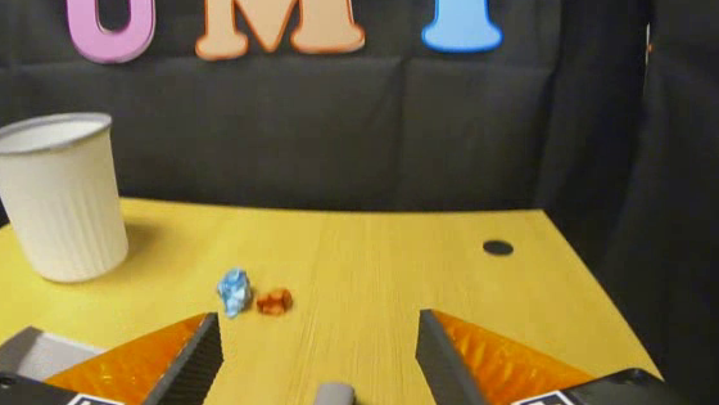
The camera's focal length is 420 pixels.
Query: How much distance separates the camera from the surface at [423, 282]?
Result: The depth of the surface at [423, 282] is 25.1 inches.
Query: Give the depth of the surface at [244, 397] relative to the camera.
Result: The camera is separated from the surface at [244, 397] by 16.0 inches.
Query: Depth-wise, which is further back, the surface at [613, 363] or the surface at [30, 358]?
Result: Between the surface at [613, 363] and the surface at [30, 358], the more distant from the lens is the surface at [613, 363].
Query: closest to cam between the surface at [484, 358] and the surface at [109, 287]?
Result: Out of the surface at [484, 358] and the surface at [109, 287], closest to the camera is the surface at [484, 358].
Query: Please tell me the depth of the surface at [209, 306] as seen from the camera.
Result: From the viewpoint of this photo, the surface at [209, 306] is 21.8 inches away.
